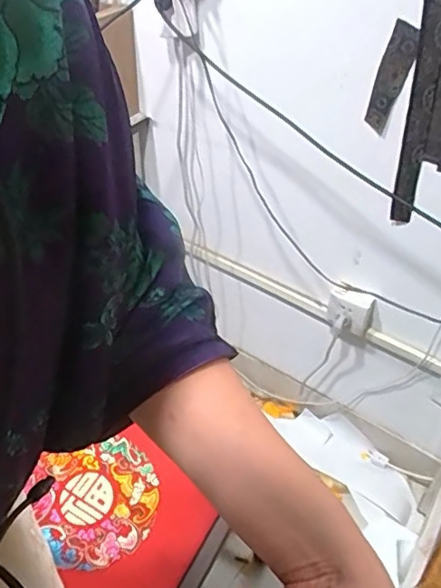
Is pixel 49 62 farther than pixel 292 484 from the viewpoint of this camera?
No

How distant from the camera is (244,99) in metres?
1.103

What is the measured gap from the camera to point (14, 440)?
0.300 meters

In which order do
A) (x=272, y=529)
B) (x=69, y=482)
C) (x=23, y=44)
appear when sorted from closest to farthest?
1. (x=23, y=44)
2. (x=272, y=529)
3. (x=69, y=482)

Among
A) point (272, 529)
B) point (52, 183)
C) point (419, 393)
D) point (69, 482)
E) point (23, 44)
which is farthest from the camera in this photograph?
point (419, 393)

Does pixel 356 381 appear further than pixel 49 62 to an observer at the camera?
Yes

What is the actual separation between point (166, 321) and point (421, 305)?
34.42 inches

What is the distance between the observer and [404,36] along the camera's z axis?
889mm

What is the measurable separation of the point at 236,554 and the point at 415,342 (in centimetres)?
63.6

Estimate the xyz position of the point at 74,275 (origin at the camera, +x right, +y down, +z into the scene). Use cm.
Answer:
(-7.6, -0.9, 28.8)

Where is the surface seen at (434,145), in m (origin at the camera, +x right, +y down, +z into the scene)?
(0.356, -0.248, 0.945)

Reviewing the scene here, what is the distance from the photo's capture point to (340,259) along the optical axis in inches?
47.36

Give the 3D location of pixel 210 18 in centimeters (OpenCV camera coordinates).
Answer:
(-2.0, -52.8, 106.4)

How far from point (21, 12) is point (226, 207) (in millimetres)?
1115

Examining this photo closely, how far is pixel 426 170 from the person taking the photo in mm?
976

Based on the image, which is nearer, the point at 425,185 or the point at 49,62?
the point at 49,62

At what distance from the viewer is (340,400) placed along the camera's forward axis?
144.5 centimetres

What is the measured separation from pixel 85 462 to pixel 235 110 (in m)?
0.739

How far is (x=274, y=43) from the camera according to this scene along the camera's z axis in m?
1.027

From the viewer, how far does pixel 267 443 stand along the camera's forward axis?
1.180 ft

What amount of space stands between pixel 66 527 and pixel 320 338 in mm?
739

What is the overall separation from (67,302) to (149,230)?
0.104 m

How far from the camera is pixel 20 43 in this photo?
20.7cm
